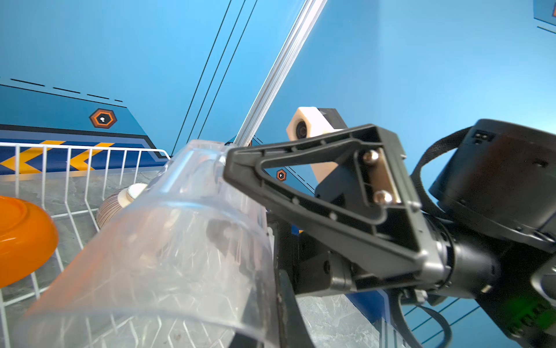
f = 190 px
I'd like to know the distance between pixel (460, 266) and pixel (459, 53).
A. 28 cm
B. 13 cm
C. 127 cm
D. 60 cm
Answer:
D. 60 cm
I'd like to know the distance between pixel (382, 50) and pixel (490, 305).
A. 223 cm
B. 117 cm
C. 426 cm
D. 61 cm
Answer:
D. 61 cm
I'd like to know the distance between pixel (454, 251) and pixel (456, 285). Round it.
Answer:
2 cm
